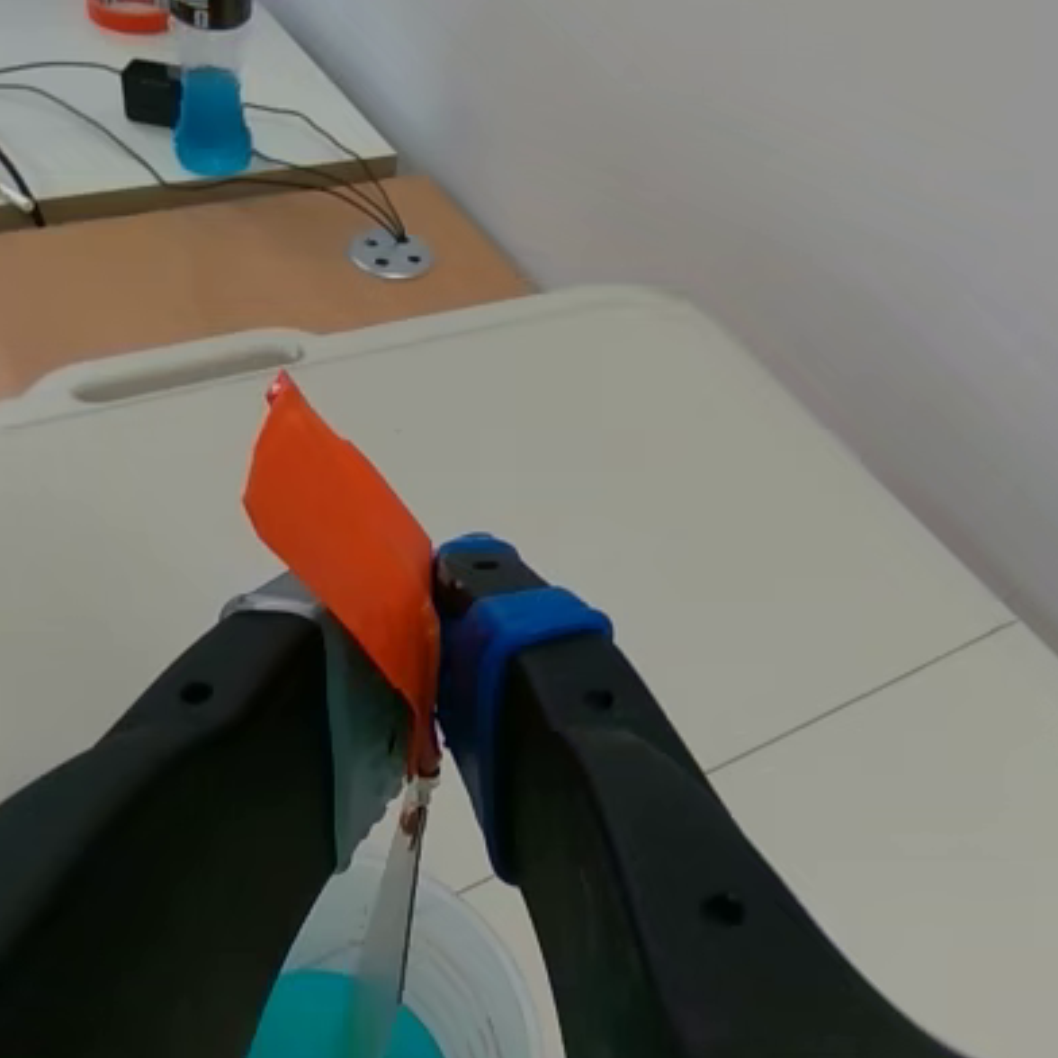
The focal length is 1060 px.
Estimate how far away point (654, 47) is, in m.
0.735
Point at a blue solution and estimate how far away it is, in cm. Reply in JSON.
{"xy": [211, 138], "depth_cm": 93.6}
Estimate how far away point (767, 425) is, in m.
0.515
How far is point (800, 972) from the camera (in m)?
0.062
